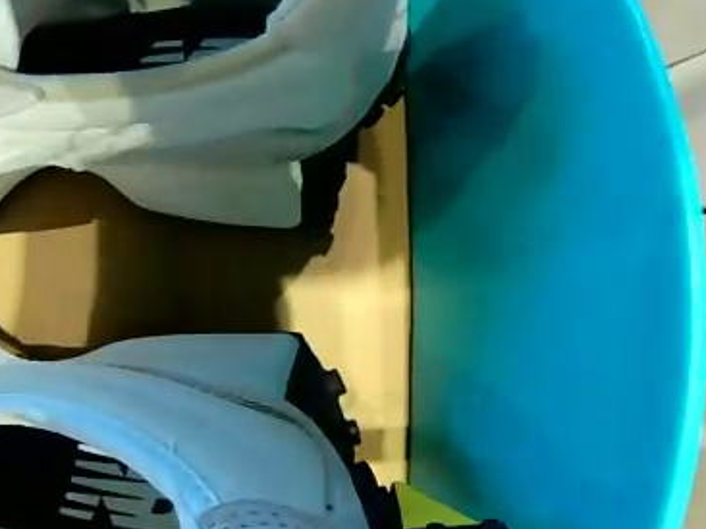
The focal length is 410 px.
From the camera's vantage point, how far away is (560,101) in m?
0.096

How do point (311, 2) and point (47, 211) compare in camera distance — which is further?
point (47, 211)

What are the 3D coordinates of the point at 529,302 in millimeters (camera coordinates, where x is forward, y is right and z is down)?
(108, 50, 10)

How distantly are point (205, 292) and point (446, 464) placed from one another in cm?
12.1

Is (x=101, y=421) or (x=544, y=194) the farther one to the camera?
(x=544, y=194)

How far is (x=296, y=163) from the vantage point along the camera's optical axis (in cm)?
14.0

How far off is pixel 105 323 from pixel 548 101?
0.597 feet

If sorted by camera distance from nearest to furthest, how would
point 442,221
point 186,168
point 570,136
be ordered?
point 570,136, point 186,168, point 442,221

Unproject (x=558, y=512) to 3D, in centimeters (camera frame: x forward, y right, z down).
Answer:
(8.3, 5.5, 6.3)

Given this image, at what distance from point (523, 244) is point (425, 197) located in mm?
71

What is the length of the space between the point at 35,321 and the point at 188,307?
0.075 meters

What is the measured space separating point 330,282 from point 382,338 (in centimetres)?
3.4

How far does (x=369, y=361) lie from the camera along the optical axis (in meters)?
0.177

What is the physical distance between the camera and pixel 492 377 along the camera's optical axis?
0.122 metres

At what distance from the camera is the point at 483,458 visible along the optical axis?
0.121 metres

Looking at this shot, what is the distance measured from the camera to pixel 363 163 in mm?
190

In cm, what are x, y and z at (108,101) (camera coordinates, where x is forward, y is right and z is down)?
(8.1, -5.8, -4.2)

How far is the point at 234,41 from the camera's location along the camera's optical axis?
0.440 ft

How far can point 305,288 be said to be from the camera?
175 mm

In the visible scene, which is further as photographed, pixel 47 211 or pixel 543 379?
pixel 47 211

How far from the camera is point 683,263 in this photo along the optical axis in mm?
61

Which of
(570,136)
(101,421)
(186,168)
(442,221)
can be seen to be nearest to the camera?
(101,421)

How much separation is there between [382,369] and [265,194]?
9.2 centimetres
